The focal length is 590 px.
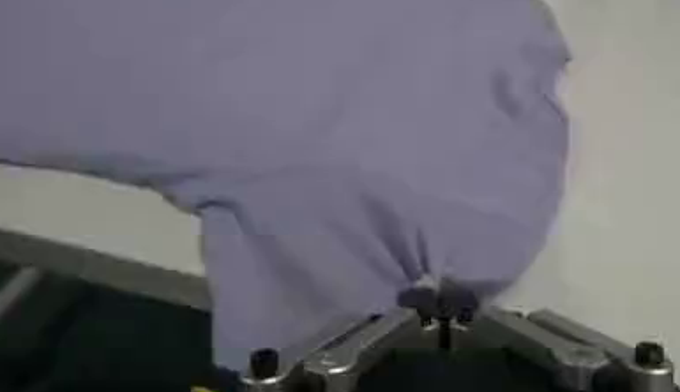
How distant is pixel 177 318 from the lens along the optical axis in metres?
1.21

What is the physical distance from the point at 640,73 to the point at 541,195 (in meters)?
0.23

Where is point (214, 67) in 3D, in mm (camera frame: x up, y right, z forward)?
(98, -93, 461)

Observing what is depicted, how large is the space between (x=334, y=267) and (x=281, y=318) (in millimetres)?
38

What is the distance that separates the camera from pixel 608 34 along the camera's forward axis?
21.95 inches

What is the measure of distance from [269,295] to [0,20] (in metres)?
0.36

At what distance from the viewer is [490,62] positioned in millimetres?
484

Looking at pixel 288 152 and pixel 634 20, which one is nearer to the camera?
pixel 288 152

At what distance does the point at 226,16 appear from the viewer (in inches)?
20.67

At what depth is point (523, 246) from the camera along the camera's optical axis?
0.33 m

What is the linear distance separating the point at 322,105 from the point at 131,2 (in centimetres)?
22.5

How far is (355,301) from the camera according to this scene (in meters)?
0.30

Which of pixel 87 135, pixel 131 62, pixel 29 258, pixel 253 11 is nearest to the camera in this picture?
pixel 29 258

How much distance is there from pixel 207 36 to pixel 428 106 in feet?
0.64

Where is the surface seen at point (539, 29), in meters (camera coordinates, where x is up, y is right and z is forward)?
(0.159, 0.190, 0.531)

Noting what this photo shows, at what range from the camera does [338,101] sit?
43.1 centimetres

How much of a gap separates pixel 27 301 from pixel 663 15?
1.21m

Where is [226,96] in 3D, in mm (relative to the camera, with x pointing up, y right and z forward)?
(72, -79, 432)

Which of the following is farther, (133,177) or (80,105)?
(80,105)

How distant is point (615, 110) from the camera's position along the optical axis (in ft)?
1.48

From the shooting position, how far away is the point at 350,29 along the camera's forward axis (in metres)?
0.52

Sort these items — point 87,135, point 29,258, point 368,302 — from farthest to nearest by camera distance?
point 87,135, point 29,258, point 368,302
